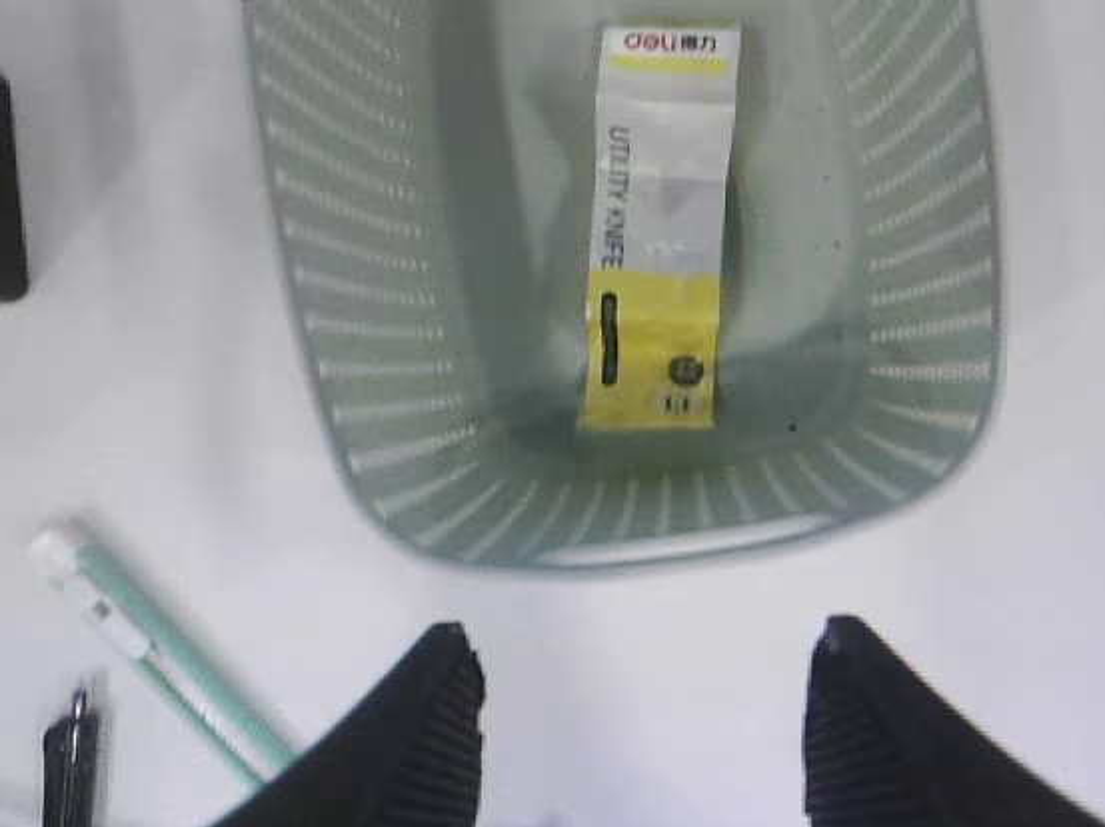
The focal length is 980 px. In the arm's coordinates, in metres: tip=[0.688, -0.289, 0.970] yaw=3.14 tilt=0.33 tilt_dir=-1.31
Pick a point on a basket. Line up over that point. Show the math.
Basket: pixel (428, 124)
Going straight down, the gripper lands at: (673, 473)
Offset right in the image: about -0.075 m
Offset up in the image: about 0.103 m
Image right, in the arm's axes = (cos(yaw), sin(yaw)) = (cos(3.14), sin(3.14)) = (-1.000, 0.002)
Image up, in the arm's axes = (-sin(yaw), cos(yaw)) = (-0.002, -1.000)
Move = offset right * image right + offset up * image up = -0.075 * (-1.000, 0.002) + 0.103 * (-0.002, -1.000) = (0.075, -0.103) m
Goal = tip + move = (0.688, -0.289) + (0.075, -0.103) = (0.763, -0.392) m
Distance to move = sqrt(0.075^2 + (-0.103)^2) = 0.127 m
Already lined up (within 0.02 m)? 0.127 >= 0.02, so no
